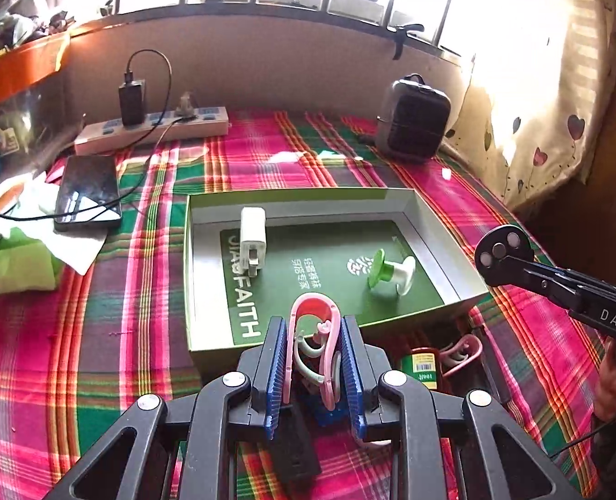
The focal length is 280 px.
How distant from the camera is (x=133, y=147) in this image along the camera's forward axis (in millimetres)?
344

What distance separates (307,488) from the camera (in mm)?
123

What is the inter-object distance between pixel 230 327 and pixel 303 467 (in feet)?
0.353

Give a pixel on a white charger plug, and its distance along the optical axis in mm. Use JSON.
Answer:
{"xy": [252, 246], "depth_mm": 211}

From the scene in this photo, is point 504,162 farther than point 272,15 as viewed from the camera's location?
Yes

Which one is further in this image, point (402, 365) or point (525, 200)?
point (525, 200)

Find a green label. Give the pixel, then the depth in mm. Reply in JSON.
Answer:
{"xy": [421, 369], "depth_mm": 160}

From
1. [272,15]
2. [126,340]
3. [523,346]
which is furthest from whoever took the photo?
[272,15]

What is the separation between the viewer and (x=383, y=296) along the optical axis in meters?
0.235

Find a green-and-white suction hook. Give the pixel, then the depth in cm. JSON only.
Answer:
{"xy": [387, 271], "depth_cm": 22.9}

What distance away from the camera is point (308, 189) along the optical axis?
265 mm

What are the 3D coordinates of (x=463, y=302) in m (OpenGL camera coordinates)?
(0.128, -0.043, -0.205)

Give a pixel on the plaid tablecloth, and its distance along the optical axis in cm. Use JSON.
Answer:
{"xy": [95, 330], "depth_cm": 16.4}

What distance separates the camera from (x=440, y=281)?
0.259 metres

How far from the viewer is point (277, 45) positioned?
1.452ft

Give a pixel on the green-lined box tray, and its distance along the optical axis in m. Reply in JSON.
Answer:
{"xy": [449, 256], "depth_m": 0.260}

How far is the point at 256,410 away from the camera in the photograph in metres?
0.071

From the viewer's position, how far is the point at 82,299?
177 millimetres

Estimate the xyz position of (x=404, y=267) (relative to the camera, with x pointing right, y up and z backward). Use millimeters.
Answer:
(81, -15, -228)

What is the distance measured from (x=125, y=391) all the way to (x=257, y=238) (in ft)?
0.487

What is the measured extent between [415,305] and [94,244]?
0.972 feet

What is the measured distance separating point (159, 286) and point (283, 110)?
17.72 inches

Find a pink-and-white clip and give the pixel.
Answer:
[316, 344]
